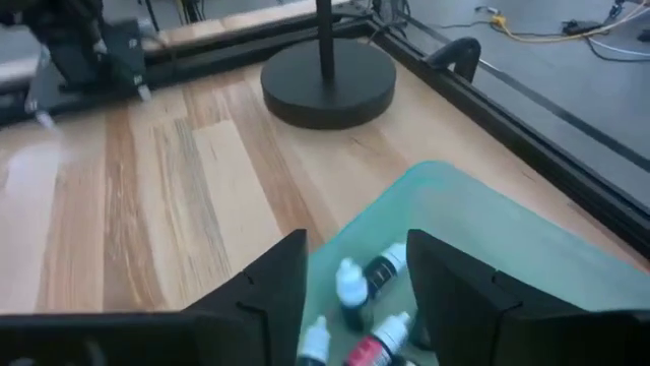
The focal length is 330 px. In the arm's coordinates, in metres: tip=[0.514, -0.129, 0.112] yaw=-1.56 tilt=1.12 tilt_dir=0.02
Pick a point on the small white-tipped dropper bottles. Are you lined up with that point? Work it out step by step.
Small white-tipped dropper bottles: at (351, 287)
Going straight down, the gripper lands at: (348, 348)
Gap right in the image ≈ 0.002 m
Gap up in the image ≈ 0.023 m
Image right, in the arm's axes = (cos(yaw), sin(yaw)) = (cos(-1.56), sin(-1.56)) = (0.011, -1.000)
Image up, in the arm's axes = (-sin(yaw), cos(yaw)) = (1.000, 0.011)
Move = gap right × image right + gap up × image up = 0.002 × (0.011, -1.000) + 0.023 × (1.000, 0.011) = (0.023, -0.002) m
Goal = tip + move = (0.514, -0.129) + (0.023, -0.002) = (0.537, -0.131) m
Length of the move = √(0.023² + (-0.002)²) = 0.023 m
Lined up (within 0.02 m)? 0.023 ≥ 0.02, so no
